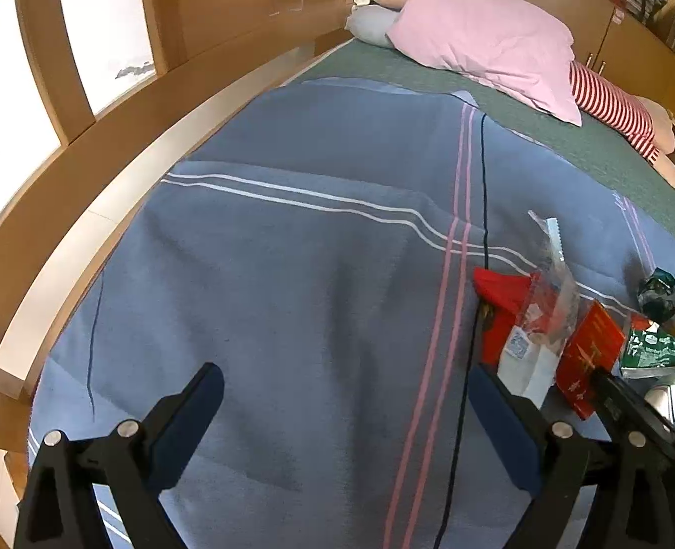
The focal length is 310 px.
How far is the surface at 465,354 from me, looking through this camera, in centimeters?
The camera is 21cm from the surface at 465,354.

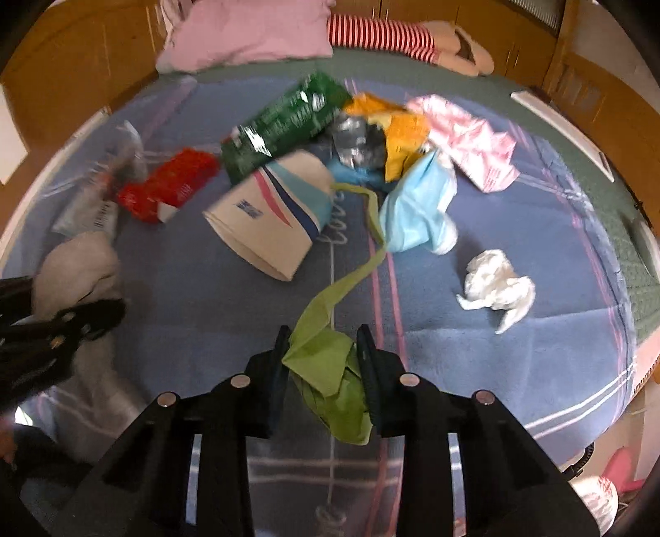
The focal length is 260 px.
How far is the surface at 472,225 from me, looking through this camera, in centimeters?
The camera is 22cm from the surface at 472,225.

